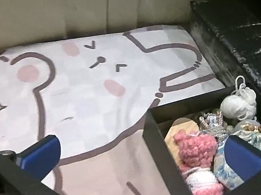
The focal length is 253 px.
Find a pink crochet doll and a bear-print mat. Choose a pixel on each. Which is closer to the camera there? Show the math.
Pink crochet doll: at (193, 150), depth ≈ 30.0 cm
Bear-print mat: at (7, 102), depth ≈ 40.2 cm
Comparison: 30.0 < 40.2
Closer: pink crochet doll
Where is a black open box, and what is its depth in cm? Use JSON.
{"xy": [160, 138], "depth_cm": 31.6}
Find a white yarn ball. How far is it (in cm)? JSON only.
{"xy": [236, 106], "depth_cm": 37.7}
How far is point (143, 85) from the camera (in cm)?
46.1
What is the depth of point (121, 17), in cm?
54.2
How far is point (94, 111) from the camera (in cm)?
41.0
